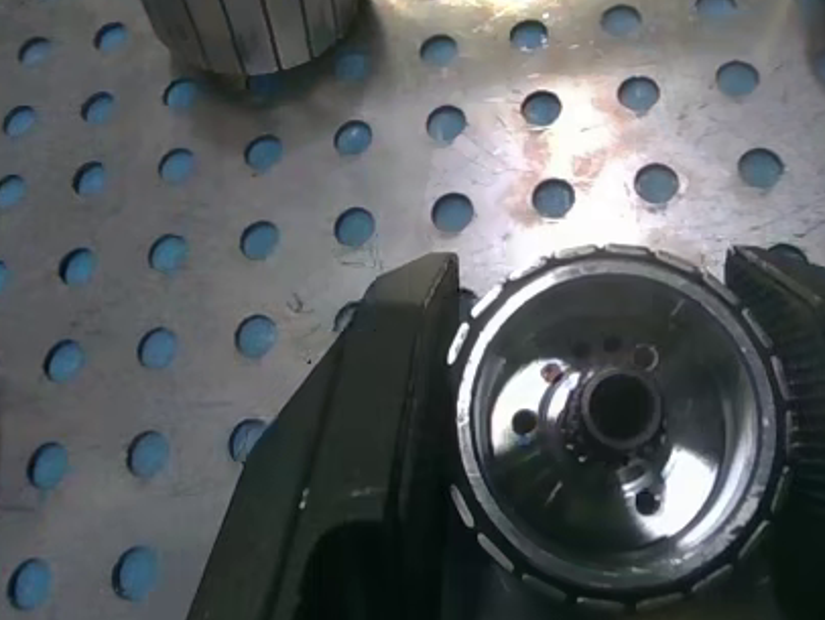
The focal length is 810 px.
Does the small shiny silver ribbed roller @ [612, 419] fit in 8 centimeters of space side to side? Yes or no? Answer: Yes.
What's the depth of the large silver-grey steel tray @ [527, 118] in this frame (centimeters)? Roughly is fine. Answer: 13 centimeters.
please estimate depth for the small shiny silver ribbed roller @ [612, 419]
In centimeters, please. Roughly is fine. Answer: 9 centimeters.
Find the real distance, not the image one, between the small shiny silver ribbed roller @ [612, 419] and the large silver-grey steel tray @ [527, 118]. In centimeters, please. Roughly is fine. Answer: 6 centimeters.
